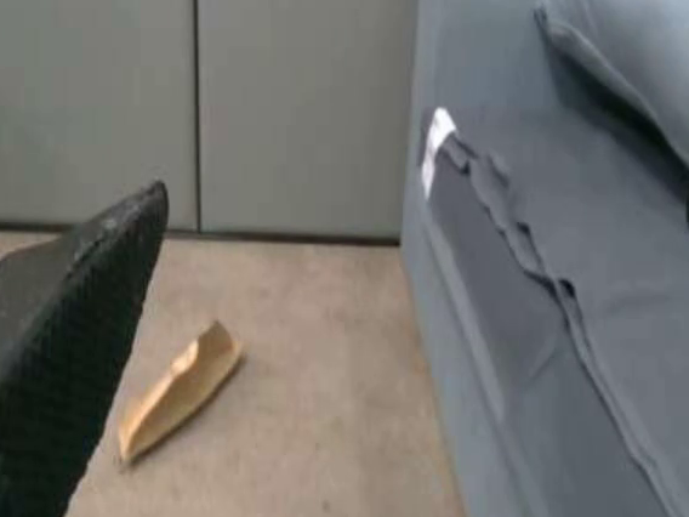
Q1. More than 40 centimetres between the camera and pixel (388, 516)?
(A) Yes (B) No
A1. A

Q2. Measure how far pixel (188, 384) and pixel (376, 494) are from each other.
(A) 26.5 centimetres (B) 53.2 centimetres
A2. A

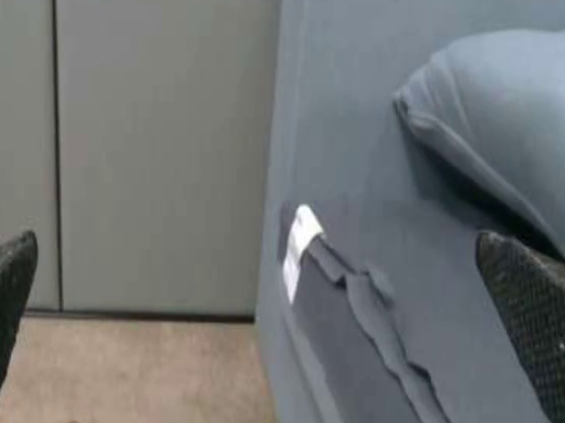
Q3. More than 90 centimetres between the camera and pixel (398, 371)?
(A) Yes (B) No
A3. B

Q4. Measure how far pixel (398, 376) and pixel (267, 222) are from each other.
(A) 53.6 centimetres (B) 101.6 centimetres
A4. A

